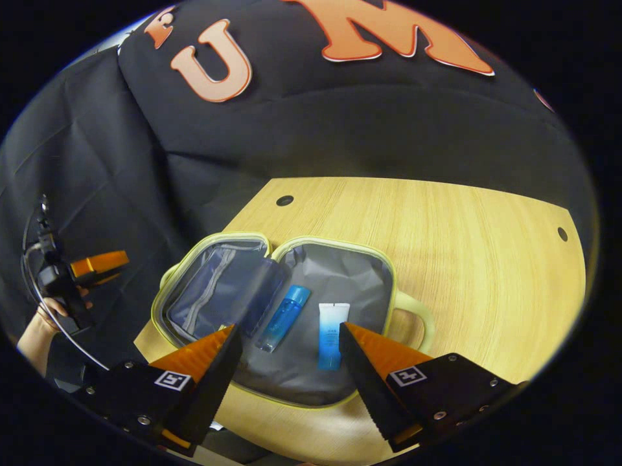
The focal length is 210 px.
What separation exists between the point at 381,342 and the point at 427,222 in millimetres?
395

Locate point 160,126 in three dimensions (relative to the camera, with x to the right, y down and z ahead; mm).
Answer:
(-572, -494, 563)

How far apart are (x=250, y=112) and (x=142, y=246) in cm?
75.2

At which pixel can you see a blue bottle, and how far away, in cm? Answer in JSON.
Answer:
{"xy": [284, 309], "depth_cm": 32.2}

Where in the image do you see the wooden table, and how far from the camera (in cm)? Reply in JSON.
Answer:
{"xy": [464, 246], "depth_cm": 34.9}

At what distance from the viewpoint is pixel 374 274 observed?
332mm

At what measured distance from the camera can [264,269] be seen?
1.124 feet

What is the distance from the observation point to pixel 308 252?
1.294 feet

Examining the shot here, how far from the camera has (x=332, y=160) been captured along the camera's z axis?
22.28 inches

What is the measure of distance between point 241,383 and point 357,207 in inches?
19.47

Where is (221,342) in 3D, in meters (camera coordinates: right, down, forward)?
(-0.055, 0.080, 0.109)

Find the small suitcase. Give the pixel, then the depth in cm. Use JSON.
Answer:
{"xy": [380, 266], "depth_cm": 31.8}

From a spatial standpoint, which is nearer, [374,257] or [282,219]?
[374,257]

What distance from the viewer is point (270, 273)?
34.5 centimetres

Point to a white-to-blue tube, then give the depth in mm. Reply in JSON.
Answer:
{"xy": [330, 327], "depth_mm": 301}

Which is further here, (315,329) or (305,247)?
(305,247)

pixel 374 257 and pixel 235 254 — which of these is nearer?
pixel 374 257

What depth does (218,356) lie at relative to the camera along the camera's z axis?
9.0 cm

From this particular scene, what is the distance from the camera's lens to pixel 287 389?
22.3 cm

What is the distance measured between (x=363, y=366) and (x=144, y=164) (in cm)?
91.5

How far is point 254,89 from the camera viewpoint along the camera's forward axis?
0.399m
